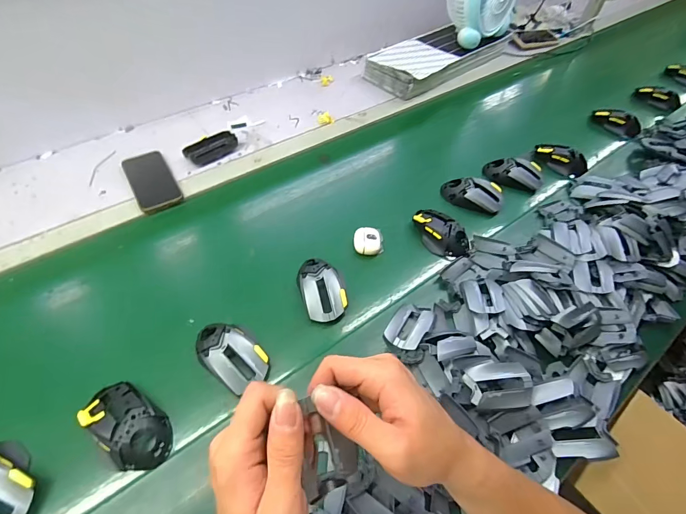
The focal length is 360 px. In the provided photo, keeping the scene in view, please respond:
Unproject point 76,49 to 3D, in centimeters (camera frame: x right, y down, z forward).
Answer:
(-61.2, -47.7, 82.0)

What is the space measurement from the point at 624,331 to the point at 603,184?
0.336 m

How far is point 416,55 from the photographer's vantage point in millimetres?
919

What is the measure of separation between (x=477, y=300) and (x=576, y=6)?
49.41 inches

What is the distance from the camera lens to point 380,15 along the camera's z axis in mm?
1067

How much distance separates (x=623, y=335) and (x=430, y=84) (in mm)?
711

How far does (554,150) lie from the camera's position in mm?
786

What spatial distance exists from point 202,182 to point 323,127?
0.298m

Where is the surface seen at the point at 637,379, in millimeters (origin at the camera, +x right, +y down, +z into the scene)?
(416, 174, 505)

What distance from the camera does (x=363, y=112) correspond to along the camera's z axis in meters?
0.869

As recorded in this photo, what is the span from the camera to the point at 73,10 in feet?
2.571

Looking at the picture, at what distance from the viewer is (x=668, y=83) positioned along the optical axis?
101.4 centimetres

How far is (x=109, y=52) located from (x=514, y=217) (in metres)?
1.009

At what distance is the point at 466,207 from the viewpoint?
70.8 centimetres

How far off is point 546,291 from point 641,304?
158 mm

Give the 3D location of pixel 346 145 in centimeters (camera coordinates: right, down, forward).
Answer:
(0.8, -24.7, 79.0)

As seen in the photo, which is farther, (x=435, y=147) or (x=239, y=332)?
(x=435, y=147)

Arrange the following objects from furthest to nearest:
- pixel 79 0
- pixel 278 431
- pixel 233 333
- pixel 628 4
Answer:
pixel 628 4 → pixel 79 0 → pixel 233 333 → pixel 278 431

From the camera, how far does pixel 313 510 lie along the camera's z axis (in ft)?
1.280

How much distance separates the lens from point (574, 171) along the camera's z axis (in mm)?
791

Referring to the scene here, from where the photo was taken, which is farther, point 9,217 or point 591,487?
point 9,217

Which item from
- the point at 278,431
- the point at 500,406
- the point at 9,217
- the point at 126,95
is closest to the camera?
the point at 278,431

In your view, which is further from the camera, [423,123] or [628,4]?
[628,4]
